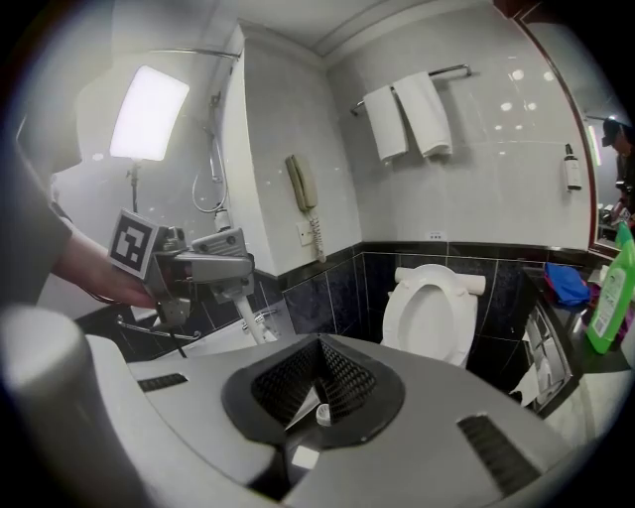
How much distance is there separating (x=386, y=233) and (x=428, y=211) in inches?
9.39

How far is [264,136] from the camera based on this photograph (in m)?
0.443

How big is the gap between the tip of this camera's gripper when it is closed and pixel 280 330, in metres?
0.739

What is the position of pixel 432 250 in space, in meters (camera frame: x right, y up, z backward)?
(0.530, 0.031, -0.609)

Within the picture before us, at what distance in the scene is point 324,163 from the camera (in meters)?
0.651

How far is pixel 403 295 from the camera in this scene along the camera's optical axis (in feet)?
1.765

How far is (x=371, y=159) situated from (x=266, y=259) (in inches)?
28.08

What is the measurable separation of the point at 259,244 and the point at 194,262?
1.373ft

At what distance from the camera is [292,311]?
56.8 cm

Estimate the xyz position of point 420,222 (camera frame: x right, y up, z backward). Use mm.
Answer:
(472, 162, -617)

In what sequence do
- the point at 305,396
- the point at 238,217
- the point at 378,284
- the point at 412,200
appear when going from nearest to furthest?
the point at 305,396 < the point at 412,200 < the point at 238,217 < the point at 378,284

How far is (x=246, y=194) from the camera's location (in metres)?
0.519

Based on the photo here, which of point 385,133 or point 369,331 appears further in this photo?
point 369,331

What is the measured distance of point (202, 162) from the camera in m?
0.687

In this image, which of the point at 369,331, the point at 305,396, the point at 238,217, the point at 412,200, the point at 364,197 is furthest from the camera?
the point at 369,331

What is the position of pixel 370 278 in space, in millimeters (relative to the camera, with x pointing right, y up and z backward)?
(324, -134, -915)

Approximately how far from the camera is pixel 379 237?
795 millimetres

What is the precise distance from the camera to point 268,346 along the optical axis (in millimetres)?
86

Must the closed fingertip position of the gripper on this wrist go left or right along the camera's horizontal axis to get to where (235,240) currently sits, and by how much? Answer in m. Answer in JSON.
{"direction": "left", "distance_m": 0.106}

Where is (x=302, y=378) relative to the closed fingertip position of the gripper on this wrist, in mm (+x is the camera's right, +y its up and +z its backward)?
(-4, -27, 24)

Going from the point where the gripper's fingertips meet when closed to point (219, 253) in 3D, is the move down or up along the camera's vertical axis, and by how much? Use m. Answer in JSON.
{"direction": "up", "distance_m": 0.058}

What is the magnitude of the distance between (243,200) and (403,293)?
746 millimetres

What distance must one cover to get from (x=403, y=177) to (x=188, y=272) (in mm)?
820

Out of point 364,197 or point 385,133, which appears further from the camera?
point 364,197

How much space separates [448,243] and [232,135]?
107.5 cm

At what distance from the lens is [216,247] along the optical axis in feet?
0.580

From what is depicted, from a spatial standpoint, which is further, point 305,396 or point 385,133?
point 385,133
